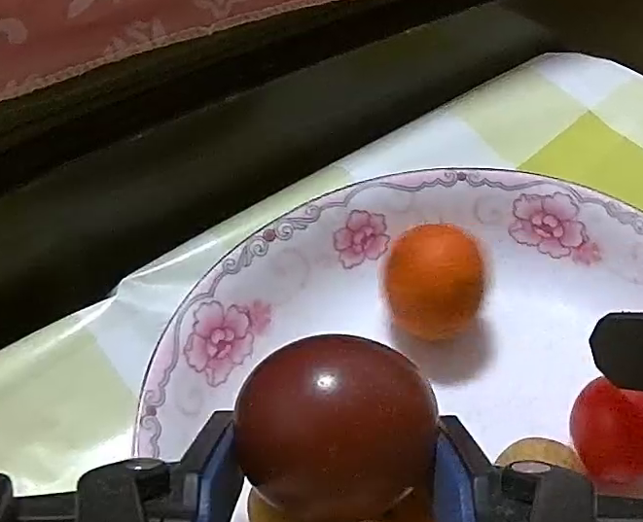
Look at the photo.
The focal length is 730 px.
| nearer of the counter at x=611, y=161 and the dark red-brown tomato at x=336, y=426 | dark red-brown tomato |
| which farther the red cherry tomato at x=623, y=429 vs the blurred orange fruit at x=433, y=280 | blurred orange fruit |
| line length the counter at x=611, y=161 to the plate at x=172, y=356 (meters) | 0.192 |
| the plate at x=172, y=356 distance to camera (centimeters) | 19.3 |
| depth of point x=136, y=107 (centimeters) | 23.0 |
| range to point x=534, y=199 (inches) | 9.0 |
